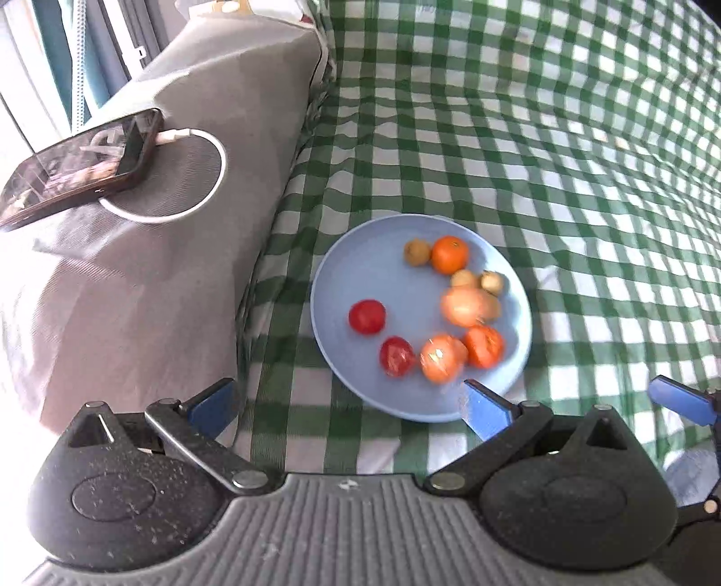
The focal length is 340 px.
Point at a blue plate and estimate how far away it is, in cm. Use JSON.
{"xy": [342, 374], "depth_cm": 24.6}
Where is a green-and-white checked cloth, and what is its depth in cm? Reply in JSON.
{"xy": [563, 135], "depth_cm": 44.2}
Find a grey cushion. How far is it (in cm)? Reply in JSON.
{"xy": [134, 270], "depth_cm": 16.1}
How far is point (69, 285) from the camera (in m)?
0.14
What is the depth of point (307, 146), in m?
0.40
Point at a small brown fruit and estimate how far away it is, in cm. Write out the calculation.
Location: (416, 252)
Edges: (417, 238), (417, 266)
Span in the image = 266 - 238 = 28 px
True span ≈ 2.7 cm
Distance = focal length · true span / span in the image = 340 · 2.7 / 28 = 32.8 cm
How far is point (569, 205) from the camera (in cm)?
37.5
